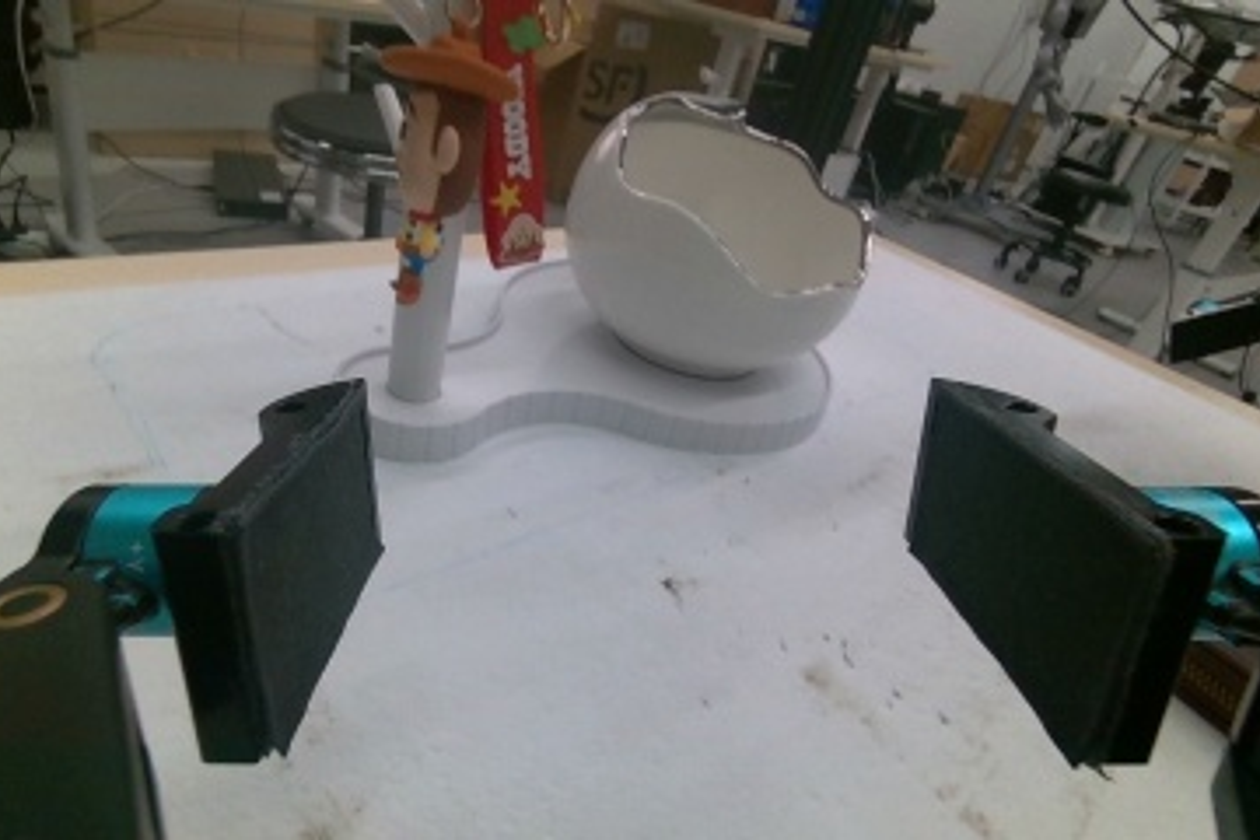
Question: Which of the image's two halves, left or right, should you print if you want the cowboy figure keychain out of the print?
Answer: right

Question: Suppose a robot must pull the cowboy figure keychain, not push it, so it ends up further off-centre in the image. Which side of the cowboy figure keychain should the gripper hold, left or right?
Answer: left

